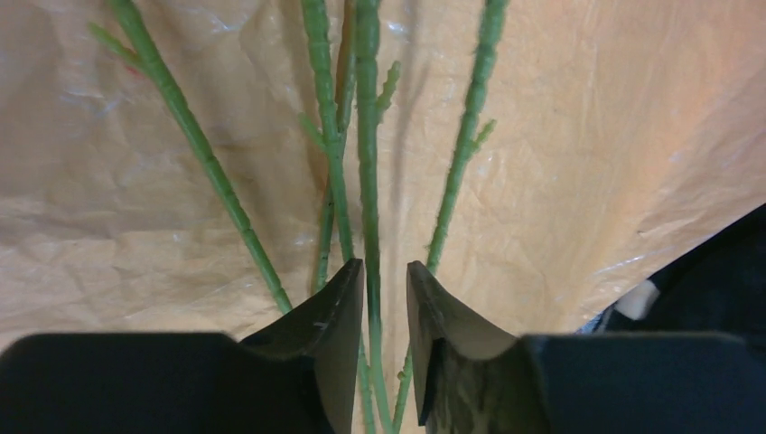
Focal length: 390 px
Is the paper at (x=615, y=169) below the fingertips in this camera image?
No.
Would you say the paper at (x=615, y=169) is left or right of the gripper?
Right.
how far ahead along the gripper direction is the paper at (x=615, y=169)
Approx. 9.7 centimetres.
